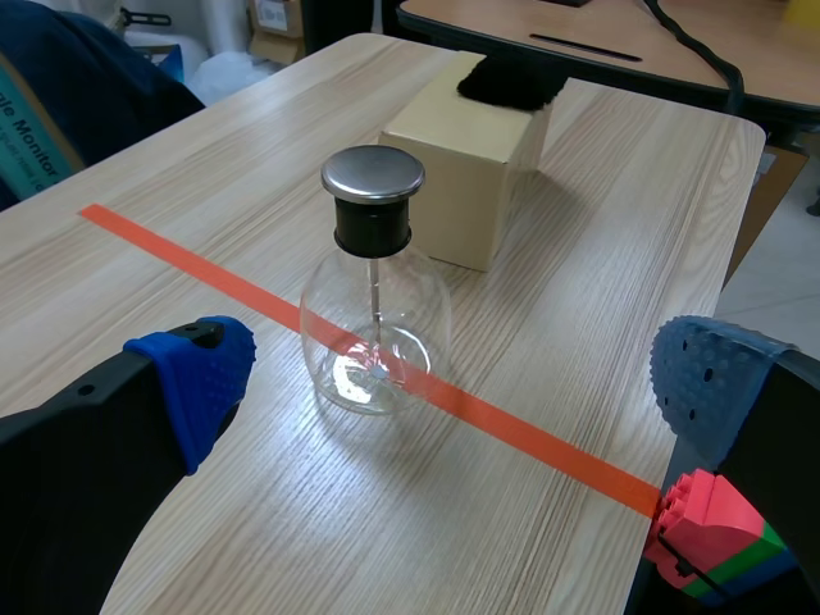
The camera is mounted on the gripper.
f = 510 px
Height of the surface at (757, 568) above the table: 0.9 inches
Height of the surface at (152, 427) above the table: 8.3 inches
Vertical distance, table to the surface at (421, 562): 0.0 inches
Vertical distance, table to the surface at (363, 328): 2.9 inches
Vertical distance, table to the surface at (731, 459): 7.9 inches
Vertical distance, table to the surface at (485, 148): 4.0 inches
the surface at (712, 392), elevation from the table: 8.2 inches
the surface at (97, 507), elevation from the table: 8.4 inches
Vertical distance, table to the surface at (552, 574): 0.0 inches
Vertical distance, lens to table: 11.2 inches
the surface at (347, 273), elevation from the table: 4.0 inches
